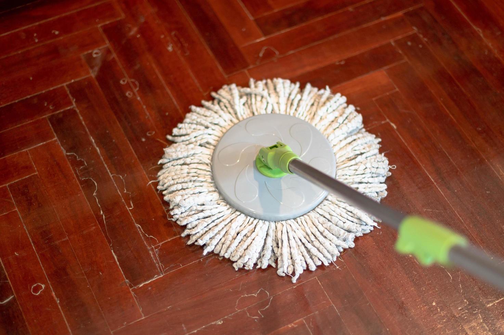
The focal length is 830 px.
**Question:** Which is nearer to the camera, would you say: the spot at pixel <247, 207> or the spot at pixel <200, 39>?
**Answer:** the spot at pixel <247, 207>

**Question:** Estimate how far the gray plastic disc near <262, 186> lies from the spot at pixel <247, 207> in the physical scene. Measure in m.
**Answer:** around 0.03 metres

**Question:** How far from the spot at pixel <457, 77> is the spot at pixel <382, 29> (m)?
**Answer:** around 0.13 metres

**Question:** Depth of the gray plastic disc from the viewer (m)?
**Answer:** around 1.07 metres

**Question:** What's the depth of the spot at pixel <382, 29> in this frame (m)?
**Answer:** around 1.25 metres

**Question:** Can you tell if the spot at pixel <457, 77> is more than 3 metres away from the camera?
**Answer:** nope

